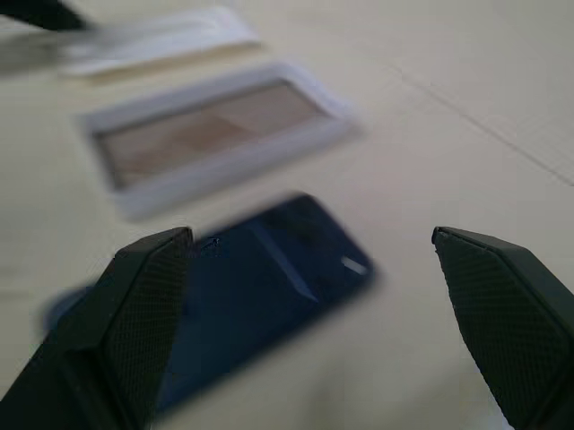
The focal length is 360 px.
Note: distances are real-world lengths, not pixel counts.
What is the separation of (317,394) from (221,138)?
0.180 m

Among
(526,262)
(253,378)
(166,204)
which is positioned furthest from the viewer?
(166,204)

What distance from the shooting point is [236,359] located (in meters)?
0.150

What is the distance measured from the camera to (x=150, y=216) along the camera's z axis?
0.208 meters

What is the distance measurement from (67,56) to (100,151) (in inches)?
6.42

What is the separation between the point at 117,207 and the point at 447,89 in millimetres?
270

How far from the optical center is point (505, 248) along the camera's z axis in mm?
76

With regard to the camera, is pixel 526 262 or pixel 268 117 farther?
pixel 268 117

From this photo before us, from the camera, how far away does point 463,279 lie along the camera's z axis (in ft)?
0.287

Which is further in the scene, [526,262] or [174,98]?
[174,98]

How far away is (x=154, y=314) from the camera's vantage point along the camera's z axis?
0.073 meters

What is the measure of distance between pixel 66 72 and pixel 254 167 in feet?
0.734

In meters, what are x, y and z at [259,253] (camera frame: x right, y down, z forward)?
(-0.012, 0.020, 0.184)

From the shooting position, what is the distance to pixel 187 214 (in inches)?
8.20

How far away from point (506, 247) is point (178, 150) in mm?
215

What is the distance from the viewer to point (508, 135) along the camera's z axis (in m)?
0.252

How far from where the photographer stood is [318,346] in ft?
0.501

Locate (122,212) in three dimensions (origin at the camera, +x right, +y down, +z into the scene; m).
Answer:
(-0.095, -0.001, 0.210)

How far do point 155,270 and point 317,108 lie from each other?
227 mm

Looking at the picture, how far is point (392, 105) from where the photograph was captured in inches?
10.94

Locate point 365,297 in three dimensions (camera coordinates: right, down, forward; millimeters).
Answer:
(39, 39, 166)

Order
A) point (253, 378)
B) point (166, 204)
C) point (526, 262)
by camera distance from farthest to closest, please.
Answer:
point (166, 204) > point (253, 378) > point (526, 262)

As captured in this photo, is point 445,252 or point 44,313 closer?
point 445,252
